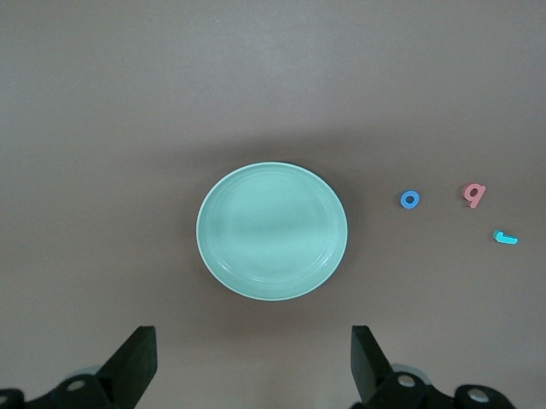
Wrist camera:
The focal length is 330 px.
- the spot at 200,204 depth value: 44 cm
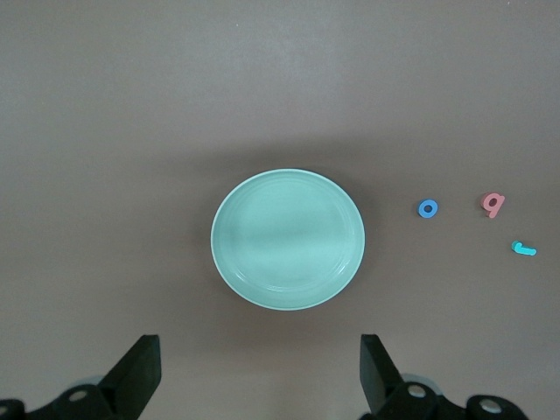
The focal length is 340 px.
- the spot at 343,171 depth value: 43 cm
